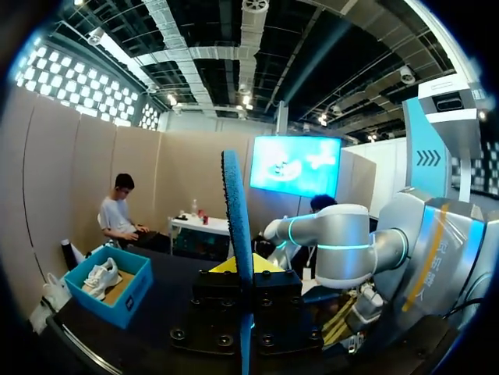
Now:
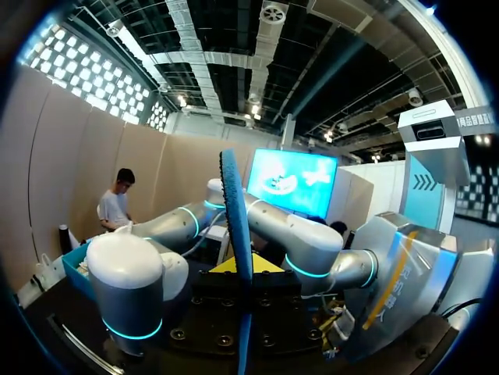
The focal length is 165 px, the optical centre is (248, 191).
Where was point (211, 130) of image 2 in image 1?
[204, 125]
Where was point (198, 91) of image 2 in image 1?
[187, 88]
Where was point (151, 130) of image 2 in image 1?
[144, 131]
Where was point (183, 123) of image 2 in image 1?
[175, 122]
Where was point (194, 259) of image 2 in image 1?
[200, 257]
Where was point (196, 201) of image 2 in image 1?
[198, 197]
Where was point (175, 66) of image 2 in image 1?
[161, 65]
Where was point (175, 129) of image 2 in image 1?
[168, 128]
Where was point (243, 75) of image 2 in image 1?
[231, 67]
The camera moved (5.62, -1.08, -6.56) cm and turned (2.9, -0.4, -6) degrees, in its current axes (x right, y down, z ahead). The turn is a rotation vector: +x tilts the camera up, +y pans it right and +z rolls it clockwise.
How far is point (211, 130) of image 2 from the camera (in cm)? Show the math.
In image 1: (204, 125)
Lens distortion: too large to triangulate
Estimated depth ≈ 712.6 cm
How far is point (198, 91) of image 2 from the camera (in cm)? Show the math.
In image 1: (187, 88)
Lens distortion: too large to triangulate
Estimated depth ≈ 535.3 cm
